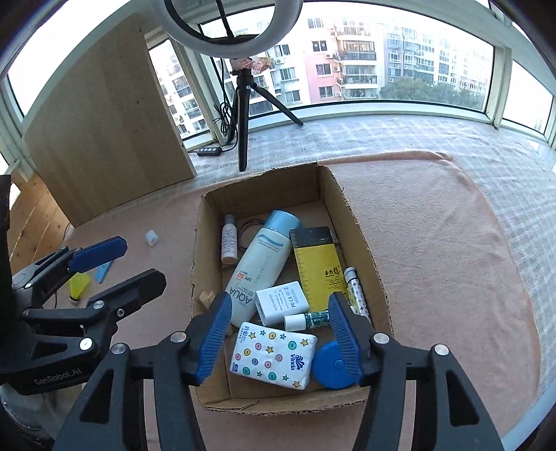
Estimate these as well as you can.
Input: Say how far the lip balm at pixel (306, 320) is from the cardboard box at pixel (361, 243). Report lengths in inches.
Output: 3.6
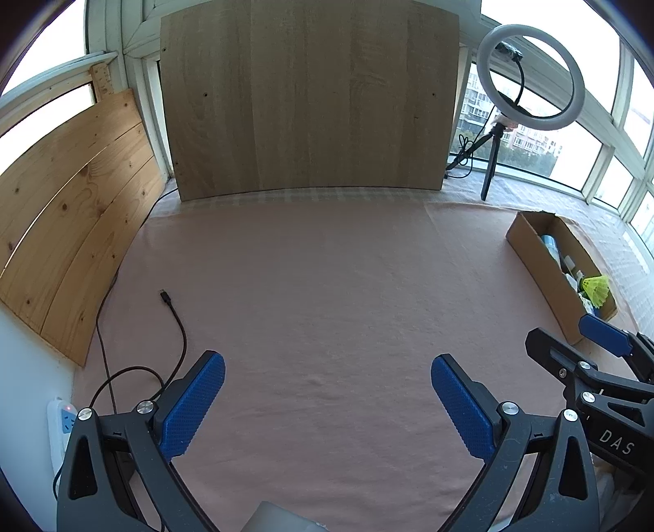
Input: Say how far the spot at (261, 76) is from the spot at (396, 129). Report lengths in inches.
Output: 10.3
